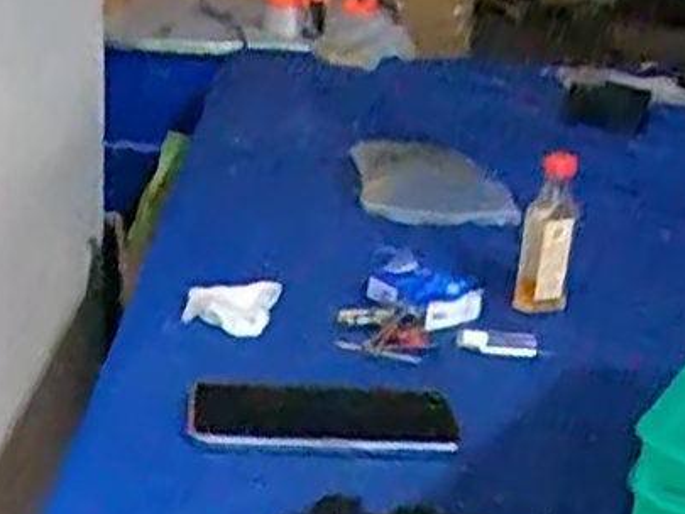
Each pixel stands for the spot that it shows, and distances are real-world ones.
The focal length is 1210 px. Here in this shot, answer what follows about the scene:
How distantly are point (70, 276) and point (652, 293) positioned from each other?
73.5cm

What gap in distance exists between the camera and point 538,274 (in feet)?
3.14

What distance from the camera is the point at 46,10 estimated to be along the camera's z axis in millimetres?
1198

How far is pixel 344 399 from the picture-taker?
30.80 inches

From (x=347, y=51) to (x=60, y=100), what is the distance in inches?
20.48

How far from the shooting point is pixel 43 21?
1.24 meters

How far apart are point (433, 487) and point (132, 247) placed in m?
0.91

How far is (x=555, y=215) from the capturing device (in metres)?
0.91

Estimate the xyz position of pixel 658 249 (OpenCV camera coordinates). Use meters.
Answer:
(0.237, -0.005, 0.941)

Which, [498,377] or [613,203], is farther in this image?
[613,203]

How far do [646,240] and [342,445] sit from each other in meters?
0.35

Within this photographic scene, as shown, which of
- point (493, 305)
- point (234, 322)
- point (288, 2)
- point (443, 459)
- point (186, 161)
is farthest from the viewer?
point (288, 2)

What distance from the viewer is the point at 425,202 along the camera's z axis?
118.5 cm

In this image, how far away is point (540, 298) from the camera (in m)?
0.98

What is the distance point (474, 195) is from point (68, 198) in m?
0.55

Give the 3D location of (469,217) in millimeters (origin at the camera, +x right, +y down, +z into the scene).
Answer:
(116, -36, 1138)

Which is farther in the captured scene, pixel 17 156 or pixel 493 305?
pixel 17 156

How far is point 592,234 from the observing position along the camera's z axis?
1012 mm

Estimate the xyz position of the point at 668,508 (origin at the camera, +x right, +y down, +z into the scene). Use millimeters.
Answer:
(117, 90, 445)

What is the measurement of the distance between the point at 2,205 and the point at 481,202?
58.1cm

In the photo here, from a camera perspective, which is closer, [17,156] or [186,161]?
[17,156]

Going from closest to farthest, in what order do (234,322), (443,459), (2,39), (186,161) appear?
(443,459)
(234,322)
(2,39)
(186,161)

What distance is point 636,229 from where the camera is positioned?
950 mm
